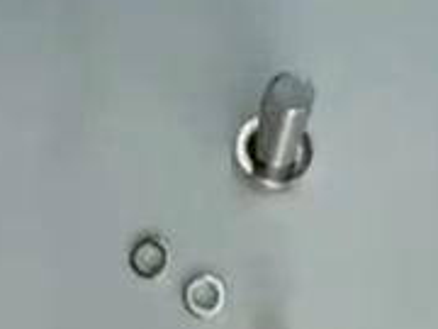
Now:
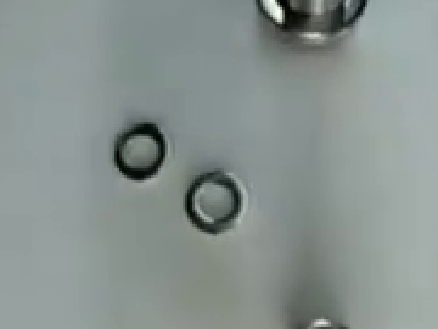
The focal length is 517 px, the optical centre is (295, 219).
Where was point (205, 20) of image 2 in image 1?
[194, 159]
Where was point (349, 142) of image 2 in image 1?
[296, 257]
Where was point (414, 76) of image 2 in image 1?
[344, 209]
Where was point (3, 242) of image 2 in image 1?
[41, 318]
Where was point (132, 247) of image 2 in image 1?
[143, 327]
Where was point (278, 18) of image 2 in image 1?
[248, 168]
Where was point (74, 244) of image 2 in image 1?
[98, 323]
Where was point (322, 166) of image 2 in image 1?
[277, 274]
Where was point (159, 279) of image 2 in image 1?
out of view
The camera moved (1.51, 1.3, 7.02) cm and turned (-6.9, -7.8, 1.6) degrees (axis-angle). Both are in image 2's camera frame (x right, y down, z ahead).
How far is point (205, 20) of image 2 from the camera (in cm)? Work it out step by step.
Same point in image 1: (194, 159)
Lens distortion: too large to triangulate
Estimated depth ≈ 17.0 cm
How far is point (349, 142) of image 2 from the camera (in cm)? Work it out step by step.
Same point in image 1: (296, 257)
Lens distortion: small
Without the rotation = (296, 257) rotated by (6.9, 7.8, -1.6) degrees = (367, 194)
Shift in y = 194 - 142 = 52 px
Pixels from centre = 194 - 219 = -25 px
Depth = (focal length * move down - pixels from centre * move ahead) / shift = (517 * 1.3 - (-25) * 7.02) / 52 = (672.1 - (-175.5)) / 52 = 847.6 / 52 = 16.3 cm
